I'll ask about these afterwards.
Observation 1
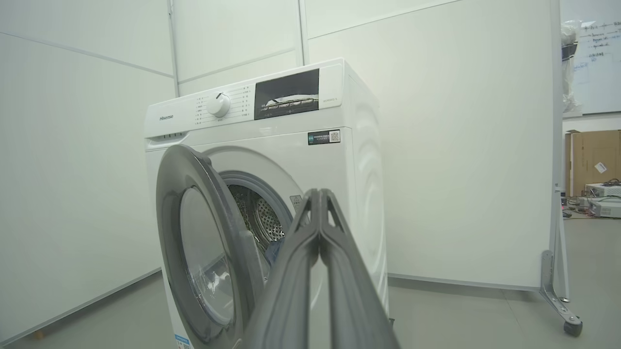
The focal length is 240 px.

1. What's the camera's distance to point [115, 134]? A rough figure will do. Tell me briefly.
Roughly 43 in.
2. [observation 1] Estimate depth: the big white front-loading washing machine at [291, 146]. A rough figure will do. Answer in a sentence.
The camera is 18 in from the big white front-loading washing machine at [291, 146].
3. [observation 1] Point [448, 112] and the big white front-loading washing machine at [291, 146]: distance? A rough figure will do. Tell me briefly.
Straight line: 29 in.
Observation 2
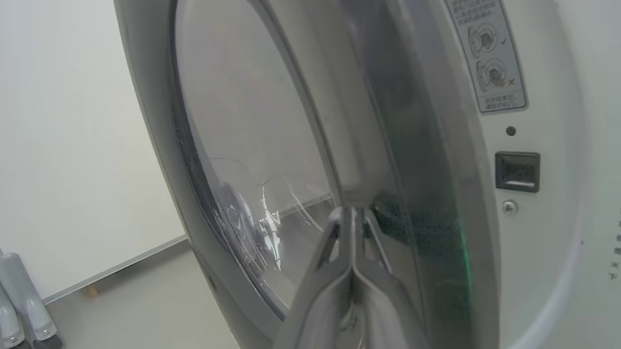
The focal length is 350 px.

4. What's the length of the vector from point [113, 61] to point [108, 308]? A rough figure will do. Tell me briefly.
Somewhere around 28 in.
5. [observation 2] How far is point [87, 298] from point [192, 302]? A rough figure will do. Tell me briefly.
Just about 17 in.
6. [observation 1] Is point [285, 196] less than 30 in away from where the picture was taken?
Yes
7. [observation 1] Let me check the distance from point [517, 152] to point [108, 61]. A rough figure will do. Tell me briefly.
Just about 67 in.
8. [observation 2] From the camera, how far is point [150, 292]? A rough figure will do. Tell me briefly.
41 in, roughly.
